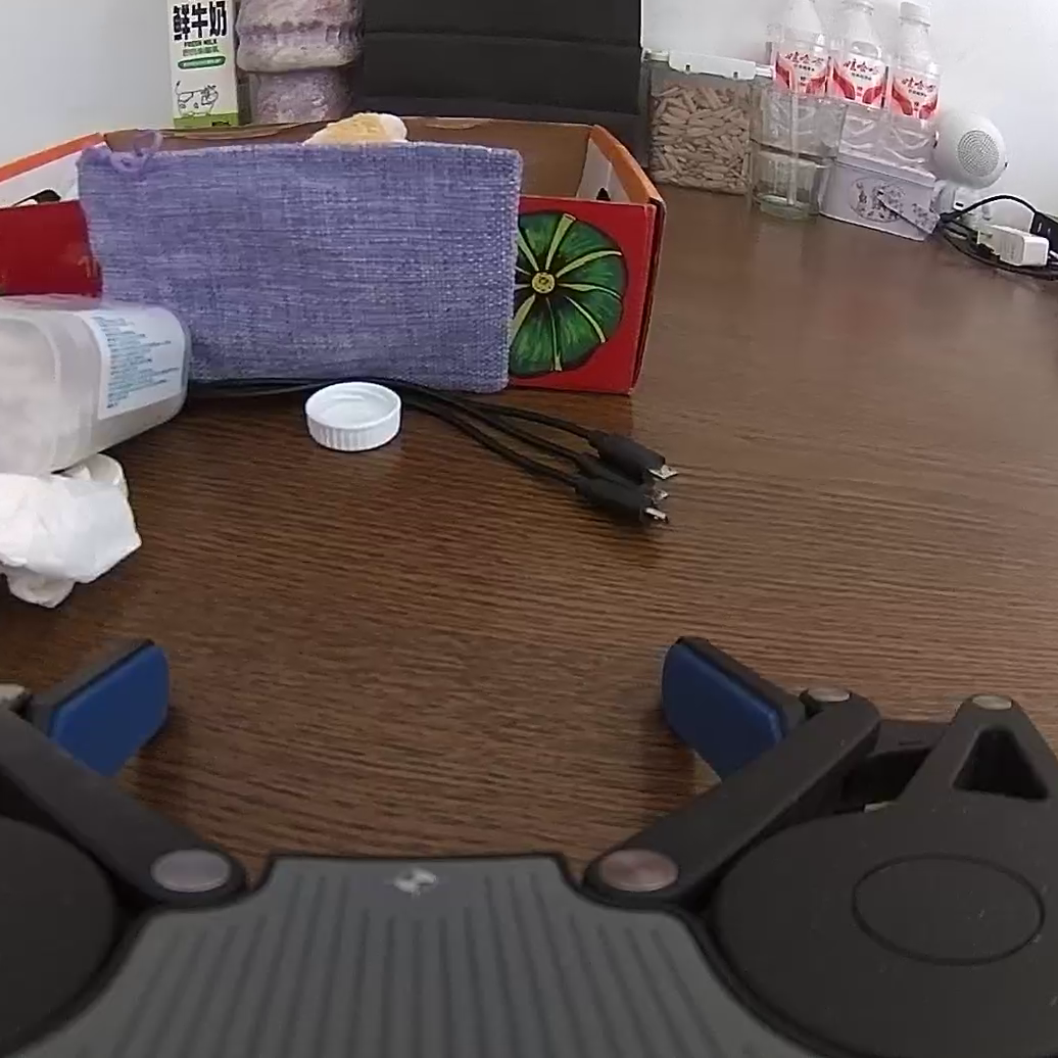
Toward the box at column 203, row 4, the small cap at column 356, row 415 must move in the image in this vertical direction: up.
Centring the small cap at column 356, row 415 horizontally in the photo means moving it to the right.
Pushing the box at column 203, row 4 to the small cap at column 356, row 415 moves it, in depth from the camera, closer
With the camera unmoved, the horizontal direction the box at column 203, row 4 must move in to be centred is right.
